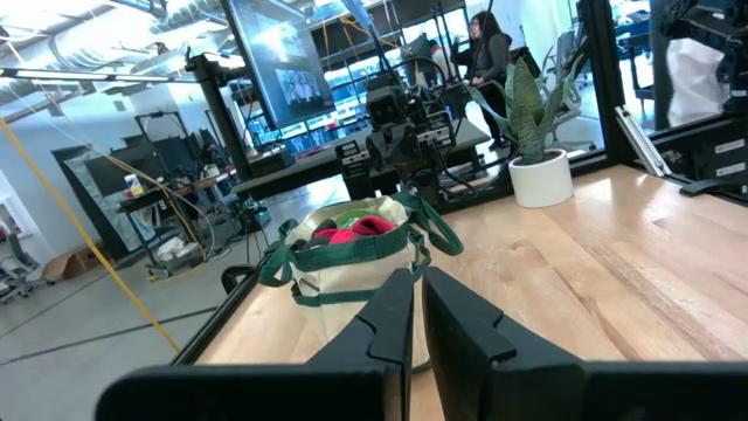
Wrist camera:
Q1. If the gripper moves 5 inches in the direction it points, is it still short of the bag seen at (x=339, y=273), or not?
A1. Yes.

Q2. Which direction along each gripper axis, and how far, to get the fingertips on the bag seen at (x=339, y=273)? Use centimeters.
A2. left: 4.2, then down: 10.0, then forward: 18.7

